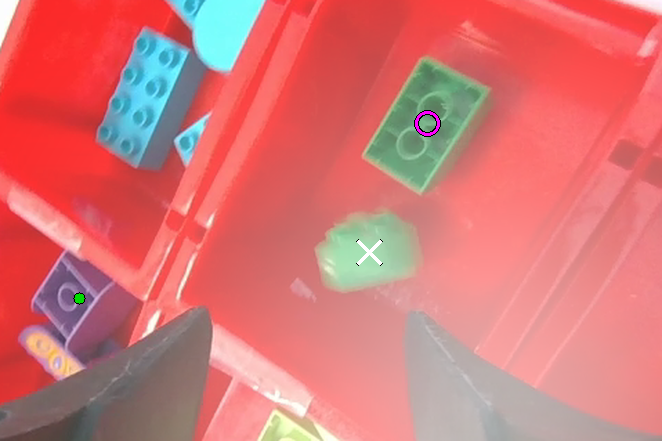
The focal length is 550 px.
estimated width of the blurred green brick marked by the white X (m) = 0.04
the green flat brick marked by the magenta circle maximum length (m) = 0.05
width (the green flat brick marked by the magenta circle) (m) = 0.03
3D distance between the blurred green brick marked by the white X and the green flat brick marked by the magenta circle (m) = 0.06
